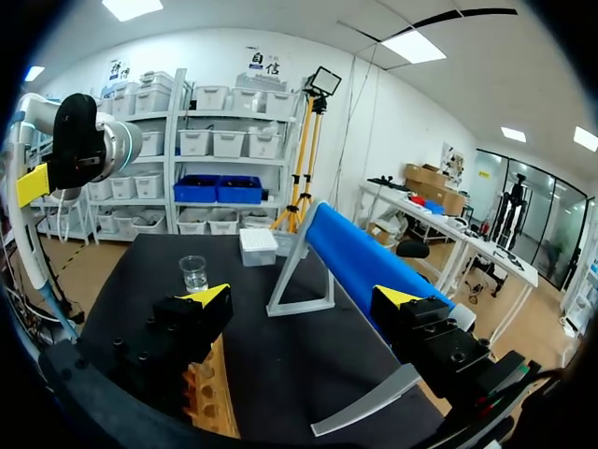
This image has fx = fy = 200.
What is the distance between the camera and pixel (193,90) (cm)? 158.5
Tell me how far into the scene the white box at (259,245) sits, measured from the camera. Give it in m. 0.571
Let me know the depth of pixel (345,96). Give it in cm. 222.6
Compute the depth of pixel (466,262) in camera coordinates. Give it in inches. 85.8
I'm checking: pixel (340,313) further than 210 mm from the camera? Yes
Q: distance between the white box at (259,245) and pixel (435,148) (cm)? 399.7
